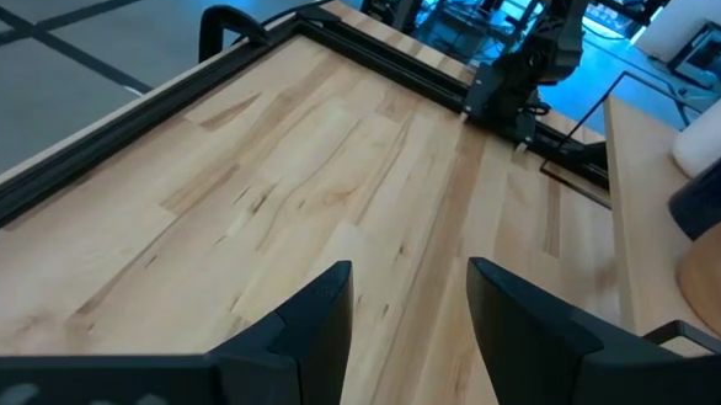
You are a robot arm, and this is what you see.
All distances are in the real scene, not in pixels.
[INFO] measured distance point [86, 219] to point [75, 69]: 1704 millimeters
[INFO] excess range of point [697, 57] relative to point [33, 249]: 3551 millimeters
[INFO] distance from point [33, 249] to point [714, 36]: 5259 millimeters
